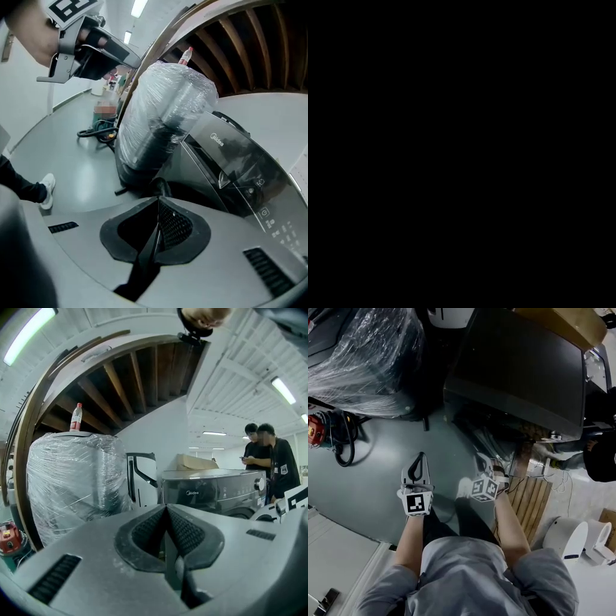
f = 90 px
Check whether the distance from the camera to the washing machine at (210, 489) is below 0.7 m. Yes.
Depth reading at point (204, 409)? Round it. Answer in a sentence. From the lens, point (204, 409) is about 2.3 m away.
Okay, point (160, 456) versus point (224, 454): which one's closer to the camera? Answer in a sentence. Checking point (160, 456) against point (224, 454), the one with less depth is point (160, 456).
